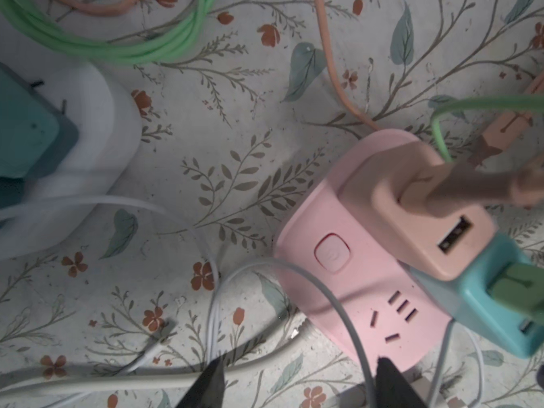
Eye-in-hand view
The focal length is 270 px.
What move in the plane perpendicular to the gripper's axis makes the tool tip face the pink rounded power socket block head-on?

Right 0.5 inches, up 0.9 inches

With a tolerance of 2 inches, is the gripper pointed at the floral cloth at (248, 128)?

No

How far from the camera would you say the floral cloth is?

About 6.0 inches

How far should the end effector advance along its axis to be level with the pink rounded power socket block?

About 1.8 inches

